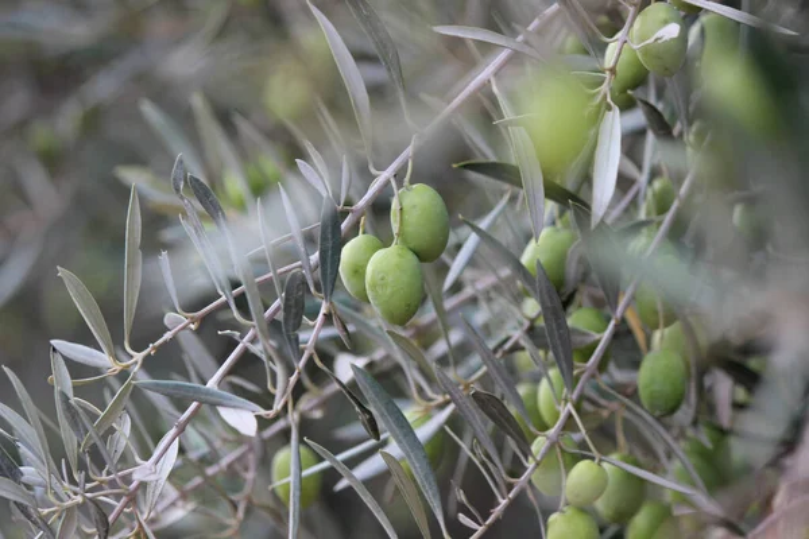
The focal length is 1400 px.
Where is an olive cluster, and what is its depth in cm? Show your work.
Pixel: (399, 258)
Edges: (371, 303), (434, 190)
Size in the image = sqrt((434 - 371)^2 + (303 - 190)^2) = 129 px
True size: about 3.2 cm
Depth = focal length * true size / size in the image = 1400 * 3.2 / 129 = 34.7 cm
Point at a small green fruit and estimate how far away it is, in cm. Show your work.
Pixel: (394, 283)
Edges: (391, 245), (399, 325)
Size in the image = sqrt((399 - 391)^2 + (325 - 245)^2) = 80 px
True size: about 1.9 cm
Depth = focal length * true size / size in the image = 1400 * 1.9 / 80 = 33.2 cm
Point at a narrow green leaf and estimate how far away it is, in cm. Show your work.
Pixel: (402, 439)
Edges: (356, 365), (446, 535)
Size in the image = sqrt((446 - 356)^2 + (535 - 365)^2) = 192 px
True size: about 4.8 cm
Depth = focal length * true size / size in the image = 1400 * 4.8 / 192 = 35.0 cm
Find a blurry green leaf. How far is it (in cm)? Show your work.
Pixel: (132, 263)
Edges: (128, 341), (134, 186)
Size in the image = sqrt((134 - 128)^2 + (341 - 186)^2) = 155 px
True size: about 3.9 cm
Depth = focal length * true size / size in the image = 1400 * 3.9 / 155 = 35.2 cm
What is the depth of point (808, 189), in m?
0.27
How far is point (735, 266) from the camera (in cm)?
41.1
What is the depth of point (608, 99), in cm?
35.6
